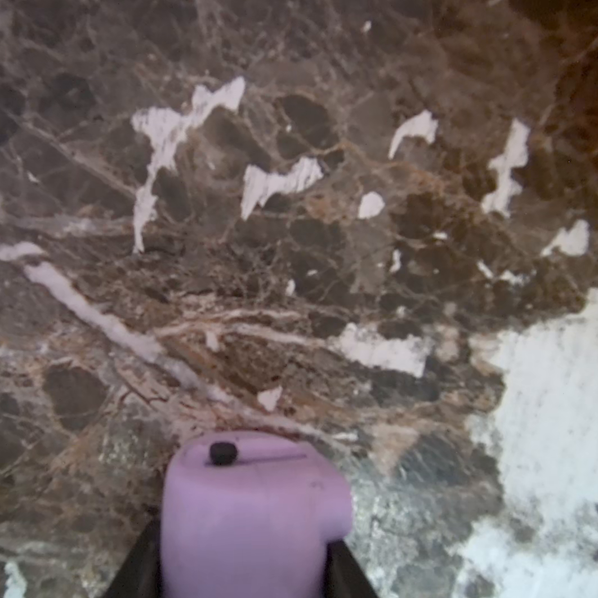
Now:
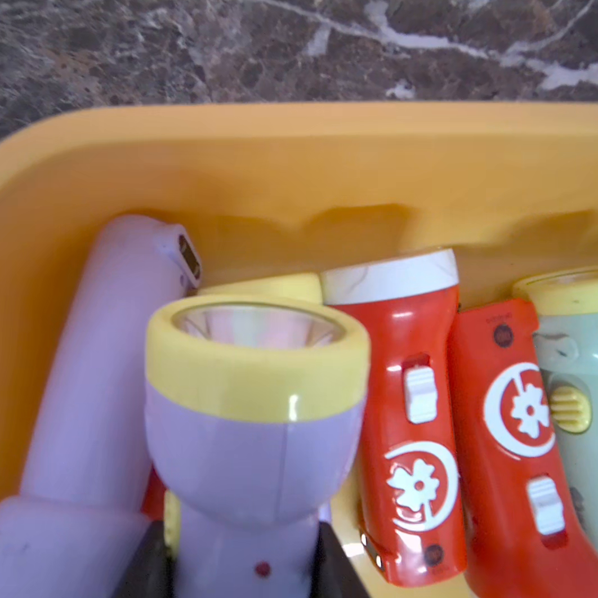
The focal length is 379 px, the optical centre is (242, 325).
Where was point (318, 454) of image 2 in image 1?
moved
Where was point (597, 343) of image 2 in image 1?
out of view
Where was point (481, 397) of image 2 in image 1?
out of view
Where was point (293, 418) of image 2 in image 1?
moved
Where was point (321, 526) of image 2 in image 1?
moved
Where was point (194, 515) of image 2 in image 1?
moved
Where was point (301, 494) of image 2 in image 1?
moved
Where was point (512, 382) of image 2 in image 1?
out of view
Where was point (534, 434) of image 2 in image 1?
out of view
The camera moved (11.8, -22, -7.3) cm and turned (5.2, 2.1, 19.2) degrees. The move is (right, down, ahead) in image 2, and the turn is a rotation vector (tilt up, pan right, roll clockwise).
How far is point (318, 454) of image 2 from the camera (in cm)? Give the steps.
In image 1: it moved, so can't triangulate
Depth ≈ 6.6 cm
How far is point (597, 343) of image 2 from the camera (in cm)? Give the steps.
In image 1: out of view, so can't triangulate
Depth ≈ 13.2 cm
